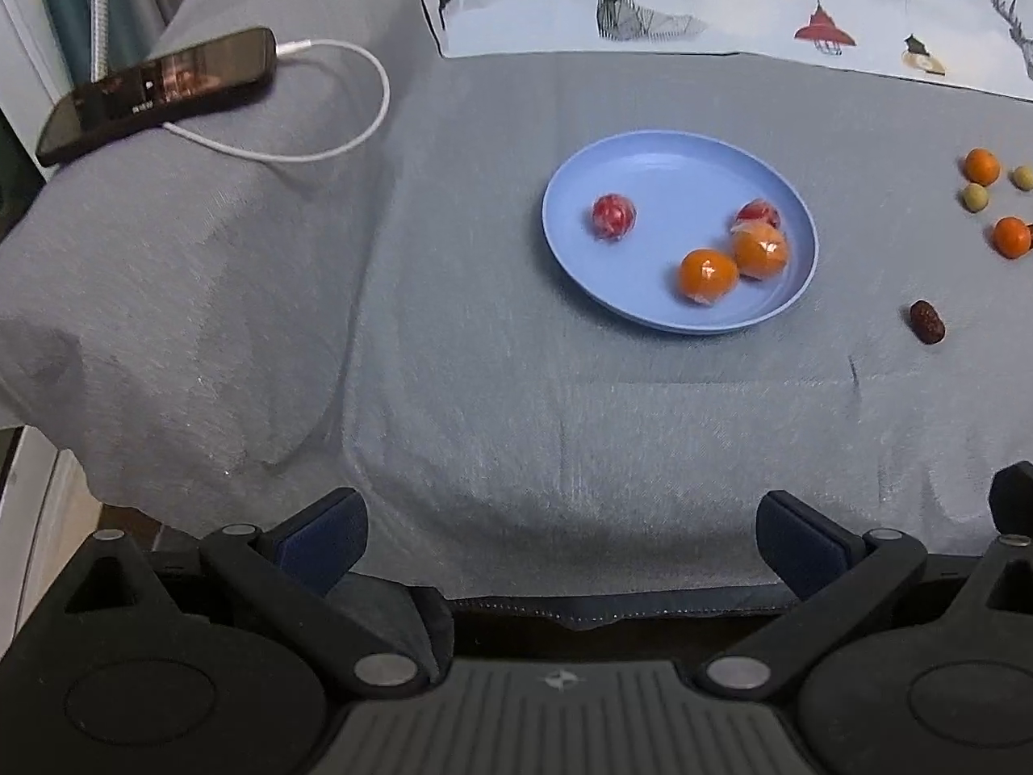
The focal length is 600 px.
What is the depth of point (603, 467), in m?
0.333
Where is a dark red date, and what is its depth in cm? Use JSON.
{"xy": [926, 322], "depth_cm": 36.6}
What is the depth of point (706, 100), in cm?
52.4
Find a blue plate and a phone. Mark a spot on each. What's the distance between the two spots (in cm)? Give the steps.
Blue plate: pixel (664, 166), depth ≈ 45.7 cm
Phone: pixel (156, 94), depth ≈ 26.7 cm
Gap in the image plane ≈ 31.7 cm
Depth gap = 45.7 − 26.7 = 19.0 cm
Straight-line distance = √(gap in the image plane² + depth gap²) = √(31.7² + 19.0²) = 37.0 cm
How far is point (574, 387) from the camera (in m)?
0.358
